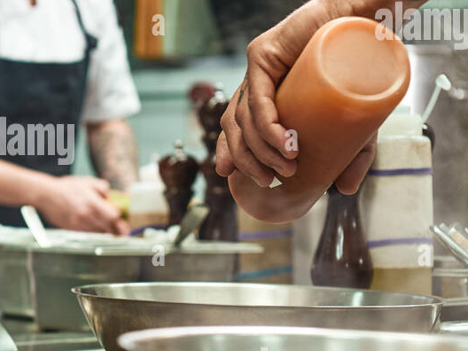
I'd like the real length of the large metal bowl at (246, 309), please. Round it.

1 foot.

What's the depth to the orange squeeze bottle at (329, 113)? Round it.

4 feet.

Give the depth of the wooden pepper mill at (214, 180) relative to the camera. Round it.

6 feet.

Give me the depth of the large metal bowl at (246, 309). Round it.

4 feet.

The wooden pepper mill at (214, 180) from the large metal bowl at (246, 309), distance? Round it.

2 feet.

